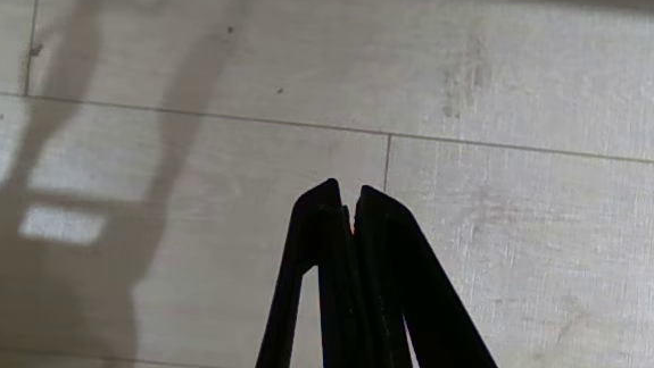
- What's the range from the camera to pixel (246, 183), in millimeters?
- Around 588 millimeters.
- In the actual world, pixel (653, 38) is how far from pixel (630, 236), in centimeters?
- Around 16.9 centimeters.
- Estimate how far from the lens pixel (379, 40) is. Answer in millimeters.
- Around 611 millimeters.
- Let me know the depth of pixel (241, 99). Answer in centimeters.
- Around 59.4 centimeters.
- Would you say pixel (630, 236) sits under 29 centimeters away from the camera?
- No.
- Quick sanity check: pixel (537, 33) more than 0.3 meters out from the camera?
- Yes.
